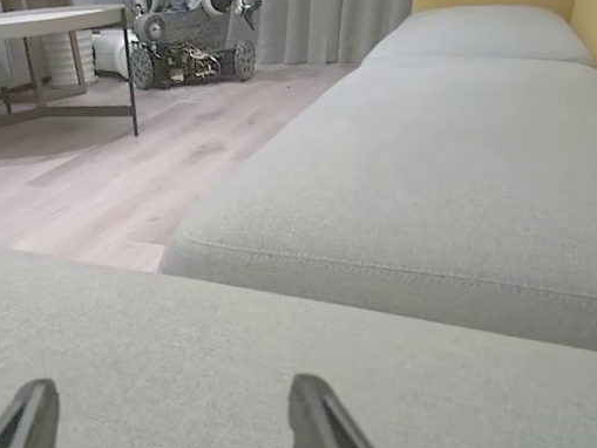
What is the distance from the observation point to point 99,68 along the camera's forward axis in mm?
3643

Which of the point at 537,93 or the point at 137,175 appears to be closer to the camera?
the point at 537,93

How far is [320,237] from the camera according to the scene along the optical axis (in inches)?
24.67

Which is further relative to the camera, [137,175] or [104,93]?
[104,93]

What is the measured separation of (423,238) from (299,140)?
34.2cm

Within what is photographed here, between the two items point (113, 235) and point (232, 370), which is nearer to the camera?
point (232, 370)

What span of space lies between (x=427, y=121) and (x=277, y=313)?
0.580 m

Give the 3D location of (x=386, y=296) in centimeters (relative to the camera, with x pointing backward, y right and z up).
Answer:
(-58.4, 8.3, -7.1)

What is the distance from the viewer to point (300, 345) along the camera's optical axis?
38.2 centimetres

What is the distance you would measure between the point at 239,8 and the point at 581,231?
3083 millimetres

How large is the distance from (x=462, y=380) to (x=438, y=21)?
207.5cm

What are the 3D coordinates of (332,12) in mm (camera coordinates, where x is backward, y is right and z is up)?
(-3756, 162, 1190)

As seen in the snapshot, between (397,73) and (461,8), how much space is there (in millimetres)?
1424

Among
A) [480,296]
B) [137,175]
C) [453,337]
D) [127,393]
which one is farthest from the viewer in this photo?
[137,175]

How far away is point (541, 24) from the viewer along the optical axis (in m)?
2.168

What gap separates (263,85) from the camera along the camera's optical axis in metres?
3.301

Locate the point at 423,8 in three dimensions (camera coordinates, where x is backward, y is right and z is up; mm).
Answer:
(-2895, 509, 900)

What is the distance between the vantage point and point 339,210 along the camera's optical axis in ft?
2.168

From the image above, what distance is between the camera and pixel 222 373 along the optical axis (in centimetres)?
34.3

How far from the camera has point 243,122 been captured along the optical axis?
2552 mm

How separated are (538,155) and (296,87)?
8.212 feet

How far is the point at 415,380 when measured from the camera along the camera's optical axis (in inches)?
13.78

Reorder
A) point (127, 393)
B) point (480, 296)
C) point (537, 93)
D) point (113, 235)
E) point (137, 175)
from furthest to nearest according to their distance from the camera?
point (137, 175) > point (113, 235) > point (537, 93) > point (480, 296) > point (127, 393)
